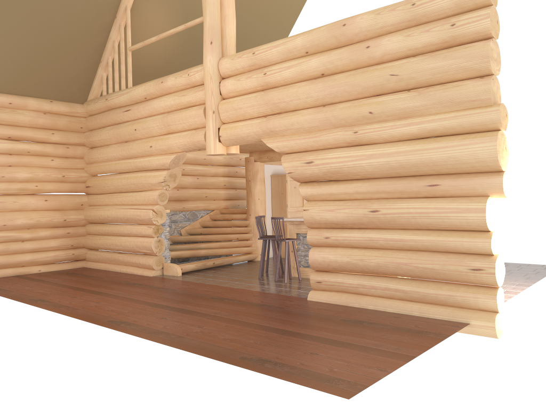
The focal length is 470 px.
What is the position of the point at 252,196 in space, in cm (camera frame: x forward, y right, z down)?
(1323, -57, -23)

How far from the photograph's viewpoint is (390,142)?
276 inches

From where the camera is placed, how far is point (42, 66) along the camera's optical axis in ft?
37.7

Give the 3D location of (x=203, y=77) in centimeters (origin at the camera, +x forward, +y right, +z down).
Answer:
(940, -137, -253)

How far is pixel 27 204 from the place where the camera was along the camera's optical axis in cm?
1172

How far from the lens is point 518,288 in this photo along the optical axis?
8351 millimetres

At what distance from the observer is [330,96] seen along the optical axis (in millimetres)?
7583

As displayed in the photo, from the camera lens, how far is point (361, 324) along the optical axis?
619 centimetres

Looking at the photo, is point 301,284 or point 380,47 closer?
point 380,47

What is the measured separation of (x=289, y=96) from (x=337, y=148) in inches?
51.6

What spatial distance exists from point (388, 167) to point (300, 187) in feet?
5.65

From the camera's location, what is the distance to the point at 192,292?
8738 millimetres

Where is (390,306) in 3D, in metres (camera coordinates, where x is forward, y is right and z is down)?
(6.84, 1.70, 1.46)

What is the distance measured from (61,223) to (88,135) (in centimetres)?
242

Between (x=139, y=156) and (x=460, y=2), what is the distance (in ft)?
25.1

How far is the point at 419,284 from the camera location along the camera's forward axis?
6.66m

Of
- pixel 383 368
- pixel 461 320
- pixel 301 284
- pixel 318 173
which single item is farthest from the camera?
pixel 301 284

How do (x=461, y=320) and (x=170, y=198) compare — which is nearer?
(x=461, y=320)

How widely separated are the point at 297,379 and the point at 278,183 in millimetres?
9666

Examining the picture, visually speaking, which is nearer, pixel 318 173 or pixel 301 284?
pixel 318 173

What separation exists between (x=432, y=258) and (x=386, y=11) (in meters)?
3.62

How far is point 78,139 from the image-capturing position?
1260cm

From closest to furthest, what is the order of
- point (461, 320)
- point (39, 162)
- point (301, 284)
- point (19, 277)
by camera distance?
point (461, 320), point (301, 284), point (19, 277), point (39, 162)
